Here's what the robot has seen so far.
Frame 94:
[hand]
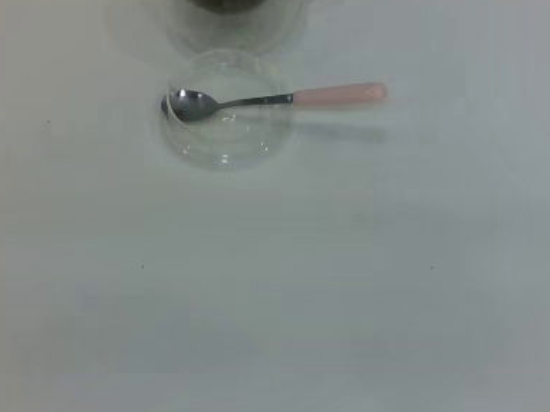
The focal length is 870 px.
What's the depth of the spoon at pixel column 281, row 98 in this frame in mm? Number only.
601
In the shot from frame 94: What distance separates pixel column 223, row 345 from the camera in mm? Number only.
506
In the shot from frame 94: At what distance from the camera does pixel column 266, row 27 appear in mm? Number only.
636
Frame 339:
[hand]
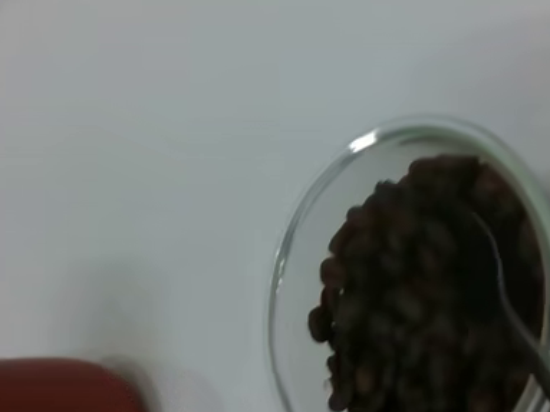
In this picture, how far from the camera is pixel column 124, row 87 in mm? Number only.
462
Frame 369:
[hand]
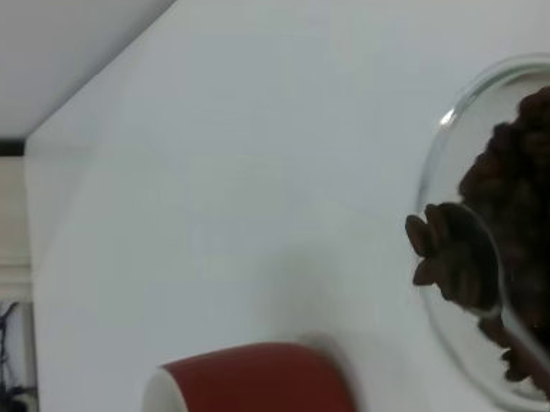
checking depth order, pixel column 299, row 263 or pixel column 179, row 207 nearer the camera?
pixel column 299, row 263
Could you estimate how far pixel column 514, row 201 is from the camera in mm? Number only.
223
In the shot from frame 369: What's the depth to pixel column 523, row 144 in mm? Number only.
222
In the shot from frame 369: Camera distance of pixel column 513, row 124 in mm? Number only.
226
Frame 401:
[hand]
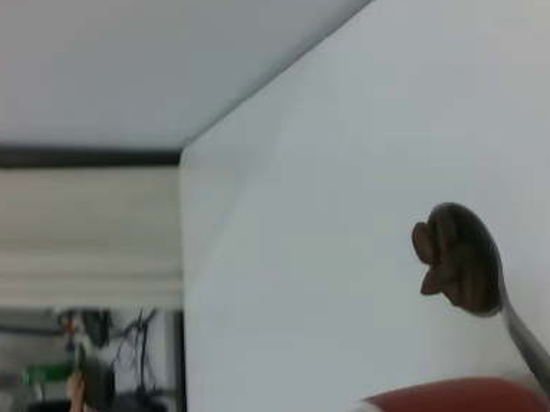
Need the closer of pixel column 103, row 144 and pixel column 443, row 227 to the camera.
pixel column 443, row 227
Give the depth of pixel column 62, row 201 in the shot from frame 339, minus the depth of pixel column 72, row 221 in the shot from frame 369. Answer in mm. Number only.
-359
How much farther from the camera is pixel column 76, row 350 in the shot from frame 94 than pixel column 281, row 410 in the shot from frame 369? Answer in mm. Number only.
109
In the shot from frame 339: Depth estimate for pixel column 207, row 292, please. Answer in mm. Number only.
378
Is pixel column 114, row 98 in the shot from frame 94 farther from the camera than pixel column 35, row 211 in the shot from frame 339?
Yes.
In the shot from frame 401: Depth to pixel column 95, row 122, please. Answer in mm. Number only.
881
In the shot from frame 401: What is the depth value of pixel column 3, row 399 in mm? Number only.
3024
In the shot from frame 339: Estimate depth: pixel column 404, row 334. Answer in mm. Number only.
198
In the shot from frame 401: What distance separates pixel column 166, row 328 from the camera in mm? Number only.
1537
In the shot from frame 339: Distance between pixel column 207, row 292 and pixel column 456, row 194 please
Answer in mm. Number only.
197
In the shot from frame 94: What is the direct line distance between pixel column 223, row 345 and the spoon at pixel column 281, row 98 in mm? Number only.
185
